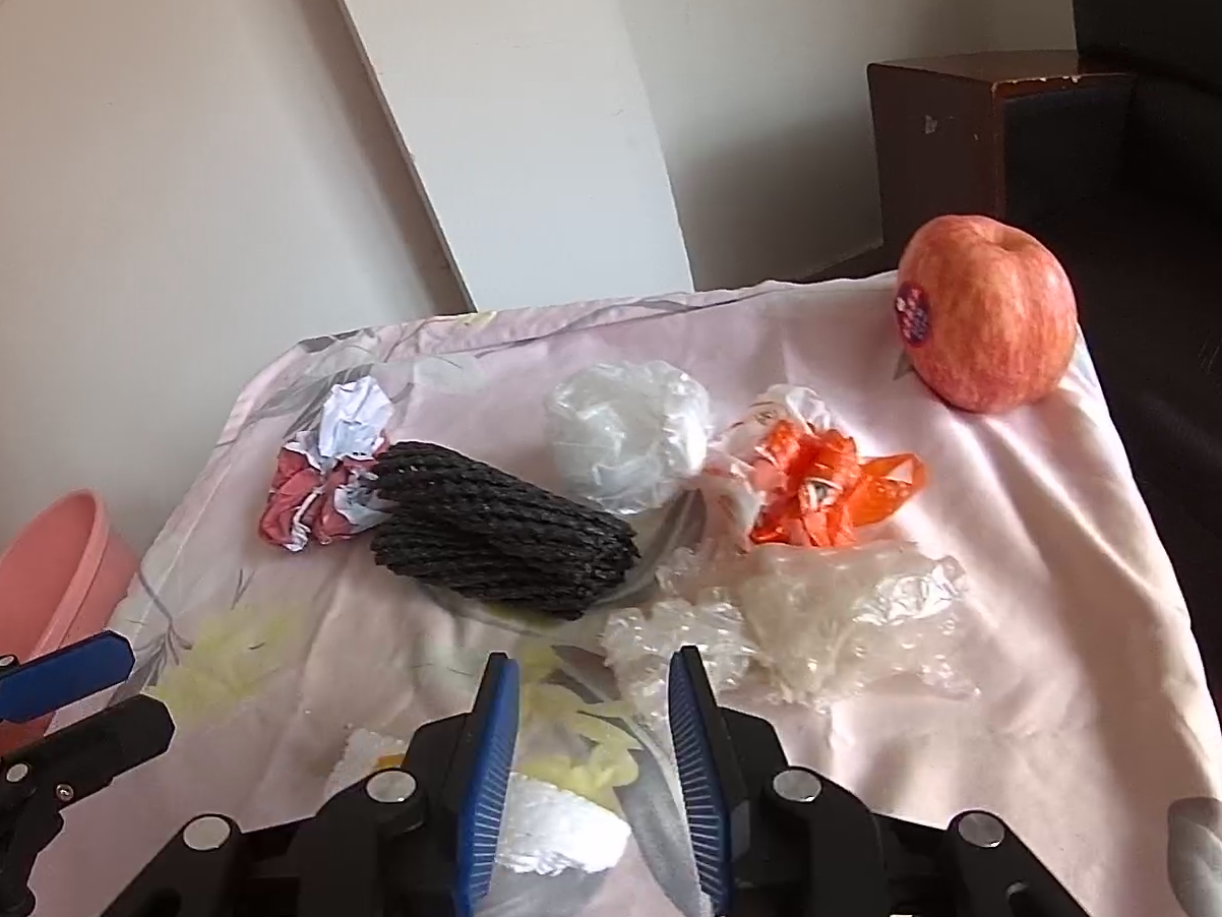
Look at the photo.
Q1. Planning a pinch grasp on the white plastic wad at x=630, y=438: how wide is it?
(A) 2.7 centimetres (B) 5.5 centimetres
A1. (B) 5.5 centimetres

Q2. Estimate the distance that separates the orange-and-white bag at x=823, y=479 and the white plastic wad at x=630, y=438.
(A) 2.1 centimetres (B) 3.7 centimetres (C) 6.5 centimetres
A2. (C) 6.5 centimetres

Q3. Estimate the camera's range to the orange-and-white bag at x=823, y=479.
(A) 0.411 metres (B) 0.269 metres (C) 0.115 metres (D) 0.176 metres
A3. (D) 0.176 metres

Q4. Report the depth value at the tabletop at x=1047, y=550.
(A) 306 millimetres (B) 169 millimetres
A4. (B) 169 millimetres

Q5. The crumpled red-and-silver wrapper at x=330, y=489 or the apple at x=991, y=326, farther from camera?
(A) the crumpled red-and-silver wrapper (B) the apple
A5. (A) the crumpled red-and-silver wrapper

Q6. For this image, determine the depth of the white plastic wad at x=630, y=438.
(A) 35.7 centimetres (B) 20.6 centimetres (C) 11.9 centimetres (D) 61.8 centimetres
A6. (B) 20.6 centimetres

